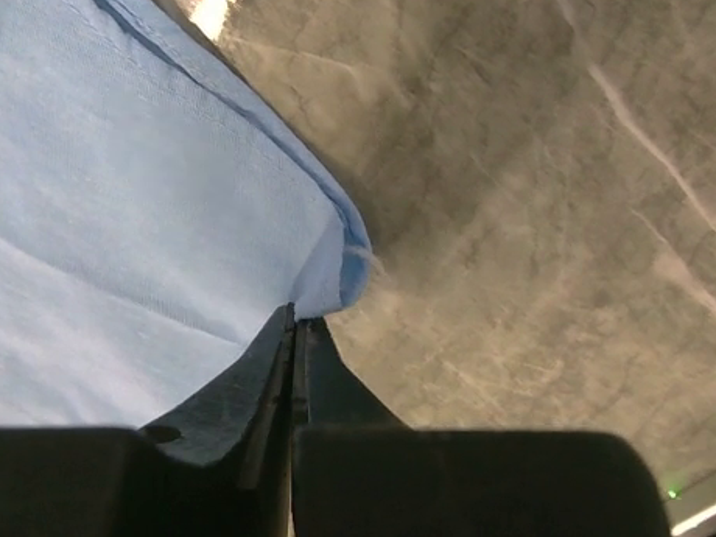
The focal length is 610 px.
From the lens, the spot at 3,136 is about 13.6 cm away.
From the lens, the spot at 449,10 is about 11.4 cm away.
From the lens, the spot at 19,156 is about 13.9 cm away.
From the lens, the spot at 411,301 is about 15.7 cm away.
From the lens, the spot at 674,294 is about 14.9 cm away.
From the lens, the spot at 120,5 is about 11.8 cm away.
